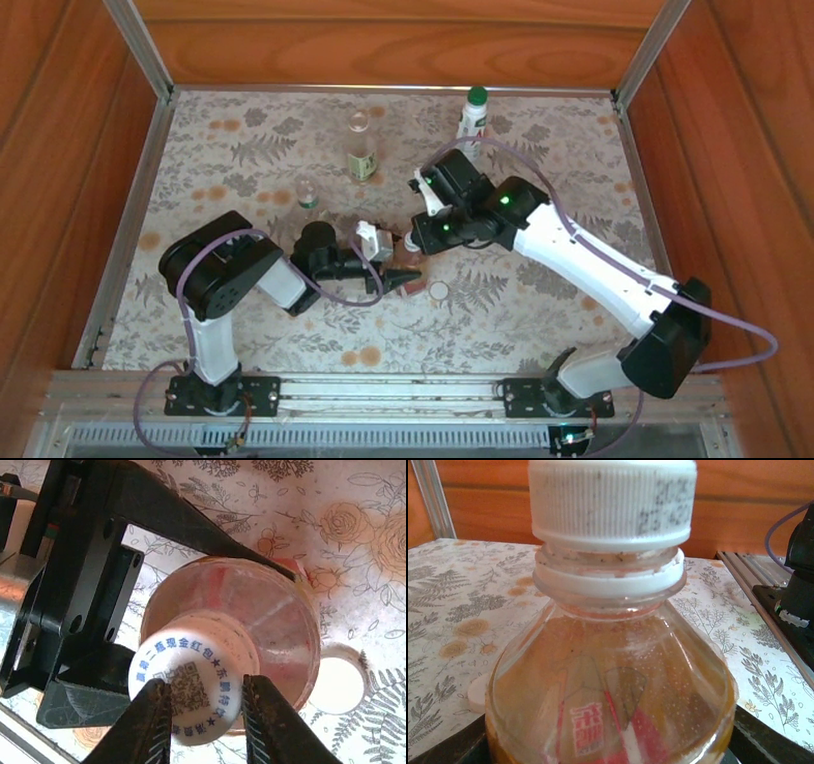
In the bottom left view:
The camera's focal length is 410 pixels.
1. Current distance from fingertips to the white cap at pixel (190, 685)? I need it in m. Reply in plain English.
The gap between the jaw tips and the white cap at pixel (190, 685) is about 0.005 m.
